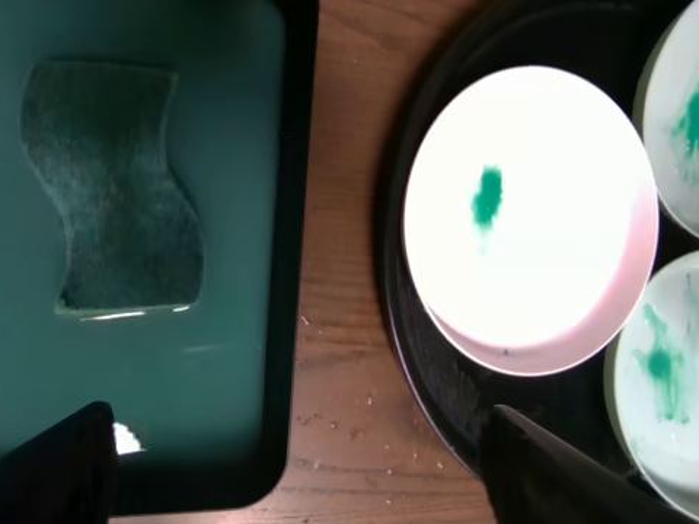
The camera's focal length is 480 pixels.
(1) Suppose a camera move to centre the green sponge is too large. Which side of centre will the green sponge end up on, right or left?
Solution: Right.
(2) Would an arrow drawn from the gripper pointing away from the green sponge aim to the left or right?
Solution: Right.
